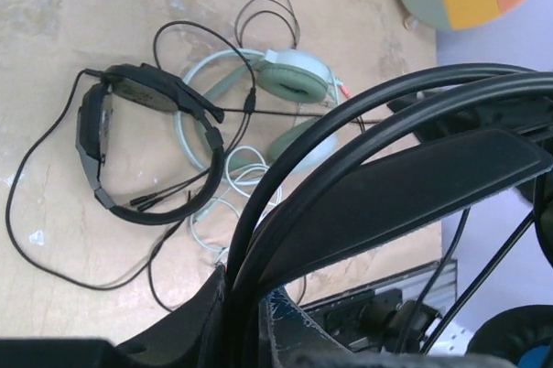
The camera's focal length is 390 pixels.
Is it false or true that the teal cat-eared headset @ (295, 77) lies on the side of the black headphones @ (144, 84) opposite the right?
false
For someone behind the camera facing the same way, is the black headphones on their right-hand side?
no
